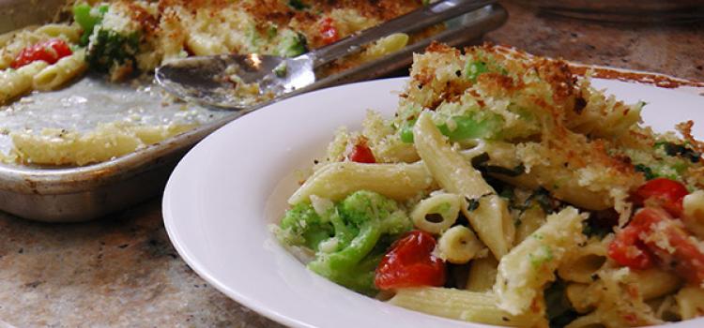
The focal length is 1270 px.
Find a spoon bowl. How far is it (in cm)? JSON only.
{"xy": [236, 78], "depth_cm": 63.9}
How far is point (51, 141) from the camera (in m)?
0.535
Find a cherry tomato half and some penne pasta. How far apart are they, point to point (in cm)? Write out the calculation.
Cherry tomato half: pixel (411, 263), depth ≈ 42.4 cm
Penne pasta: pixel (365, 181), depth ≈ 45.0 cm
Offset across the image ≈ 3.1 cm
Depth offset = 45.0 - 42.4 = 2.6 cm
Total distance = √(offset across the image² + depth offset²) = √(3.1² + 2.6²) = 4.0 cm
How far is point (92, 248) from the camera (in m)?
0.510
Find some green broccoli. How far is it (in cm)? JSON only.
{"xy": [346, 236], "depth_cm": 43.6}
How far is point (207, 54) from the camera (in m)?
0.671
